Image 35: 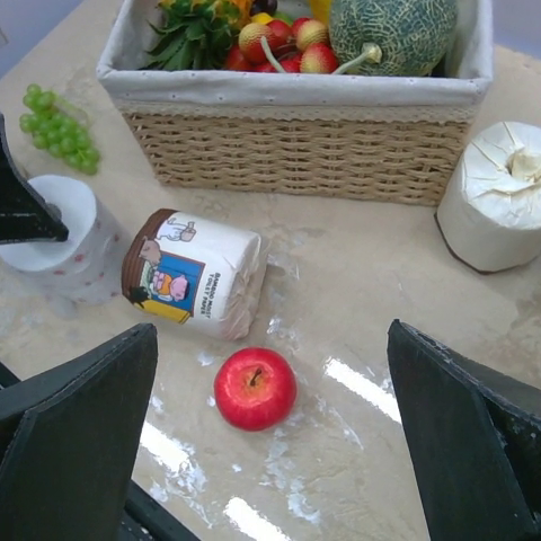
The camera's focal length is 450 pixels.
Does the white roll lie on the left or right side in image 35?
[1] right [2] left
1
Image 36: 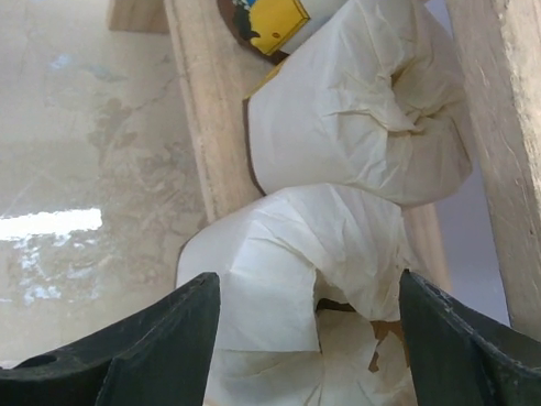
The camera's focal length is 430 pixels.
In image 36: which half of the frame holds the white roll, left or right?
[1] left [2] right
2
